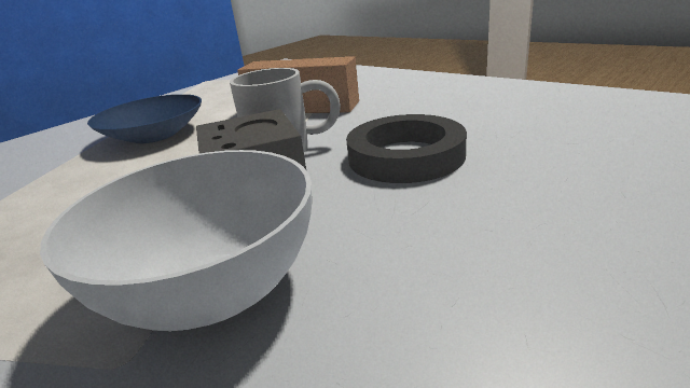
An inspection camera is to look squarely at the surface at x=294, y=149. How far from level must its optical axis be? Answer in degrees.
0°
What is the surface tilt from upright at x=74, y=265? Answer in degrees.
18°
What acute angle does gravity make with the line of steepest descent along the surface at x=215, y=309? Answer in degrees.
27°
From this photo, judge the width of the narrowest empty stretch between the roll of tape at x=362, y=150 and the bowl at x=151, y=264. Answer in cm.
10 cm
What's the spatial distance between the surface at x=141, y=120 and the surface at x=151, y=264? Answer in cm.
37 cm
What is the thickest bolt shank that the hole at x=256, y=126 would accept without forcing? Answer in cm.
4 cm
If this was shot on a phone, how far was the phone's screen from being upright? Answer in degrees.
28°
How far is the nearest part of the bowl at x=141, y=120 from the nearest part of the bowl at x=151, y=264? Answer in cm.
22 cm
